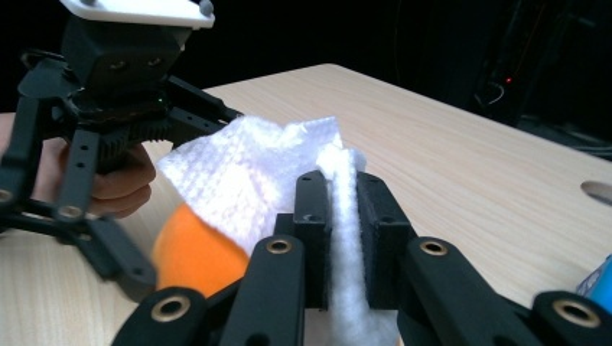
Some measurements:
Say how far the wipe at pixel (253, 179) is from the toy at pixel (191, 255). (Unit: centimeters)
3.3 centimeters
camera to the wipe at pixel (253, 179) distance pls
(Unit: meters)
0.114 meters
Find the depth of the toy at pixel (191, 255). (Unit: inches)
4.1 inches
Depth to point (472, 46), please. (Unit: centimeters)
139.3 centimeters
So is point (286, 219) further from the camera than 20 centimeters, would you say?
no
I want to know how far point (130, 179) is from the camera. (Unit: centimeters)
20.1 centimeters
